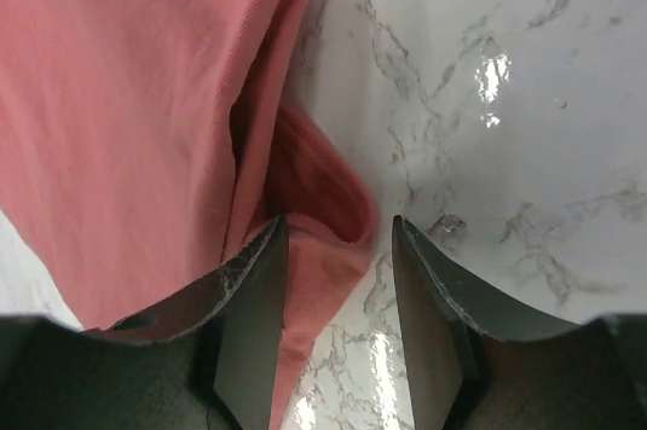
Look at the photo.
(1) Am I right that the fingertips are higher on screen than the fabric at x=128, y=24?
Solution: No
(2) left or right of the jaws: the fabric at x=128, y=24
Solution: Left
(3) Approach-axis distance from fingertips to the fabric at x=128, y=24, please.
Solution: 2.3 inches
